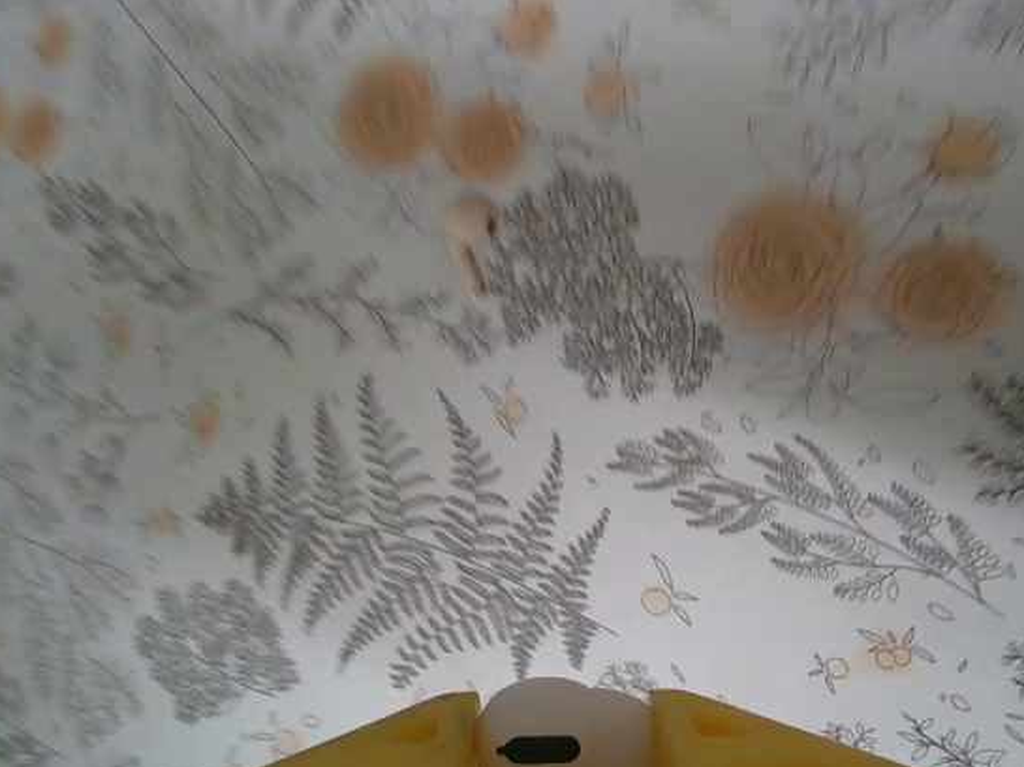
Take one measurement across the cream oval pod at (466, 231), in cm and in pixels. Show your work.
Actual size: about 2.7 cm
Opposite edges: (458, 273), (475, 194)
Apparent size = sqrt((475 - 458)^2 + (273 - 194)^2) = 81 px
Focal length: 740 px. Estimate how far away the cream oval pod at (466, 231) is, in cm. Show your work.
Distance from the camera = focal length * actual size / apparent size = 740 * 2.7 / 81 = 24.7 cm
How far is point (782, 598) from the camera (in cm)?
20.5
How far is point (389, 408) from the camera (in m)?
0.249
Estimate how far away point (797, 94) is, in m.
0.209
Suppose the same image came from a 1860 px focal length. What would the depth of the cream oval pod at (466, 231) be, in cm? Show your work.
Distance from the camera = focal length * actual size / apparent size = 1860 * 2.7 / 81 = 62.0 cm
